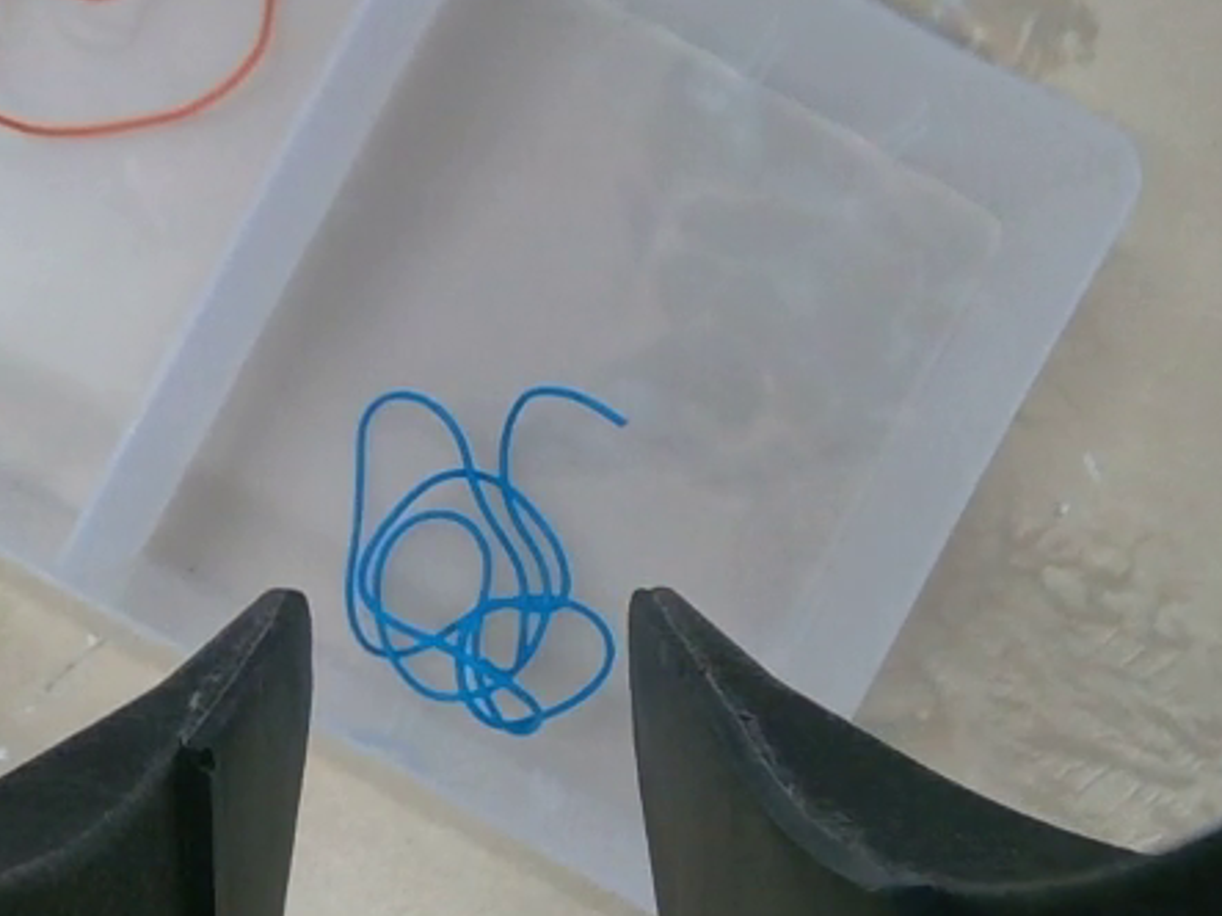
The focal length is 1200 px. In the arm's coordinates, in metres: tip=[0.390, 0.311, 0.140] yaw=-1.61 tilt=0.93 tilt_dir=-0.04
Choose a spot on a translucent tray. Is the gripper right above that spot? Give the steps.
Translucent tray: pixel (599, 164)
Spot straight below the gripper: (475, 572)
Error right in the image ≈ 0.029 m
Error up in the image ≈ 0.094 m
Image right, in the arm's axes = (cos(yaw), sin(yaw)) = (cos(-1.61), sin(-1.61)) = (-0.039, -0.999)
Image up, in the arm's axes = (-sin(yaw), cos(yaw)) = (0.999, -0.039)
Move = error right * image right + error up * image up = 0.029 * (-0.039, -0.999) + 0.094 * (0.999, -0.039) = (0.093, -0.033) m
Goal = tip + move = (0.390, 0.311) + (0.093, -0.033) = (0.483, 0.278) m
Distance to move = sqrt(0.093^2 + (-0.033)^2) = 0.099 m
Lined up (within 0.02 m)? 0.099 >= 0.02, so no
